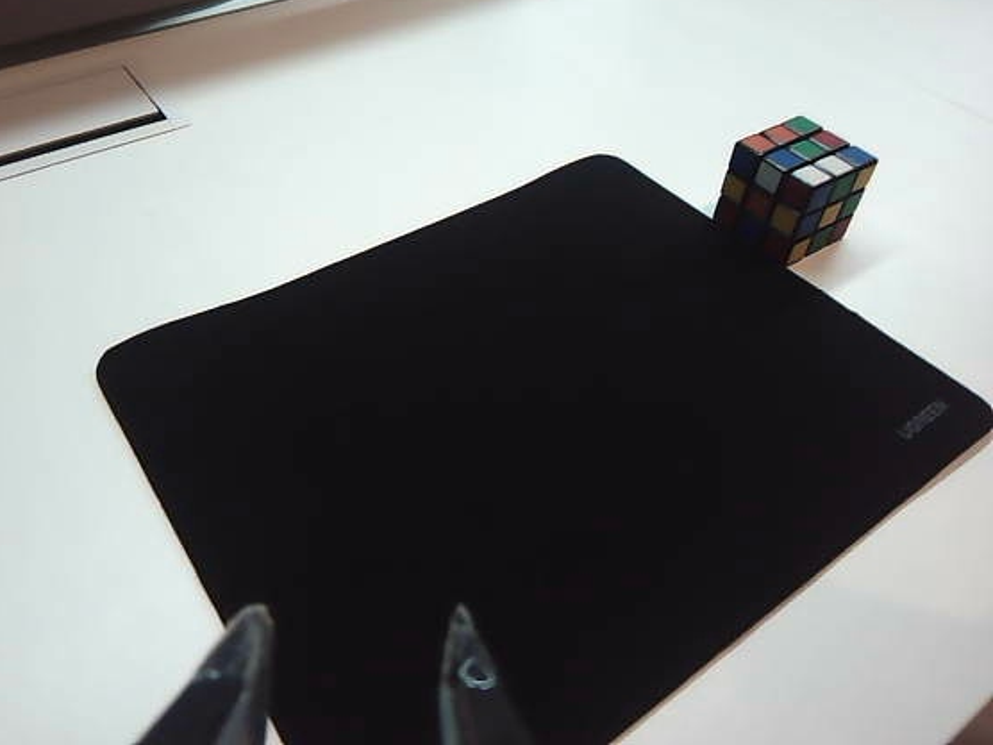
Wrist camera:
Camera distance of the cube @ 797,181?
A) 70.1 cm B) 45.1 cm C) 169.8 cm D) 109.1 cm
B)
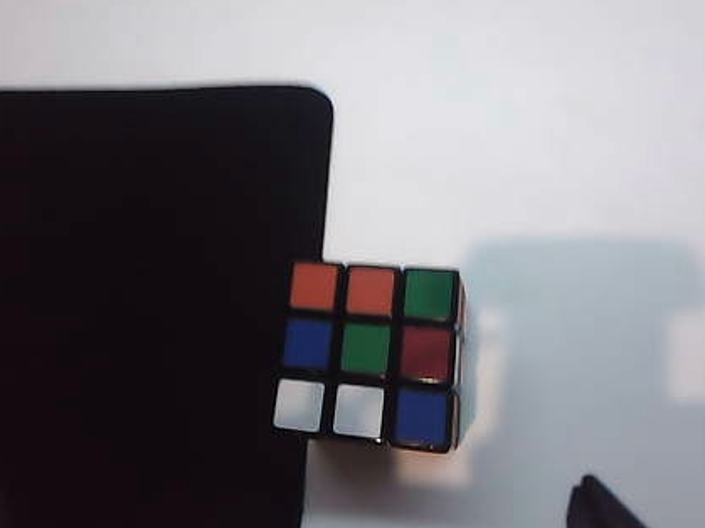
Camera distance of the cube @ 369,372?
A) 11.6 cm B) 24.3 cm
B)
